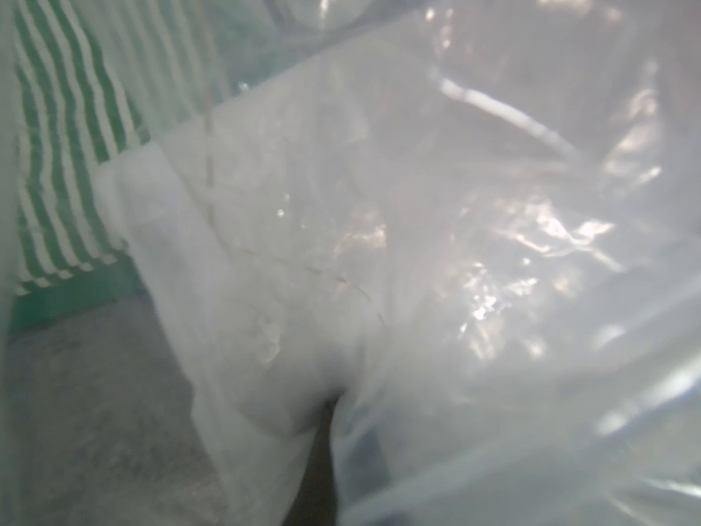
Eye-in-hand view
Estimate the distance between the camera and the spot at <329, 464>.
roughly 6.9 cm
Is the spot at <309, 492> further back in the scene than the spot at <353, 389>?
no
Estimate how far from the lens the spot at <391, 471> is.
roughly 12.4 cm
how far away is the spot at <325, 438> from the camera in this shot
roughly 7.7 cm
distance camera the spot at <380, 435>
roughly 12.5 cm
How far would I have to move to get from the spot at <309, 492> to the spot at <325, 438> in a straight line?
roughly 1.5 cm
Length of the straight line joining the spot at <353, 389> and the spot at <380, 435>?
roughly 2.1 cm
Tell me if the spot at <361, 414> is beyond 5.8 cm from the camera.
yes
